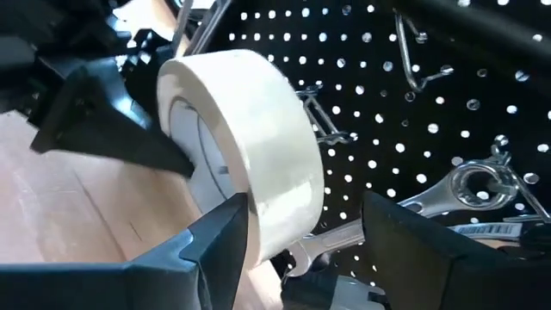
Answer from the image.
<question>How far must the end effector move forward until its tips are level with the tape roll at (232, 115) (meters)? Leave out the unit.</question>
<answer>0.026</answer>
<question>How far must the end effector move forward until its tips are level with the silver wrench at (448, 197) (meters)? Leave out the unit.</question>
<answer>0.026</answer>
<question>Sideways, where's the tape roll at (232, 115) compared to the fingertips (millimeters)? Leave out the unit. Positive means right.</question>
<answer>-32</answer>
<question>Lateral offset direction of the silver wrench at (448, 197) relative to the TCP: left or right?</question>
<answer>right</answer>
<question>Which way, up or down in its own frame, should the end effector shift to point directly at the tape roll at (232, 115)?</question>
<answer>up</answer>
